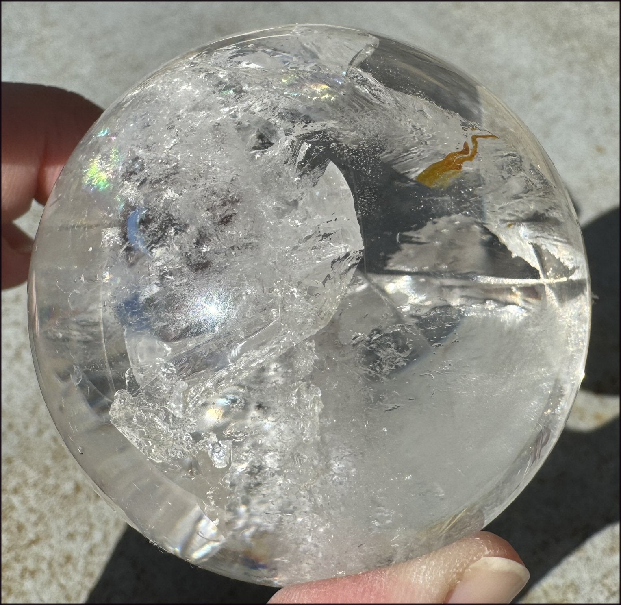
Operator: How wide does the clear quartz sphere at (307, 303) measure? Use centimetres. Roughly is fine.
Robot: 6 cm
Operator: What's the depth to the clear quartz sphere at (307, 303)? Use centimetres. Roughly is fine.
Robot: 11 cm
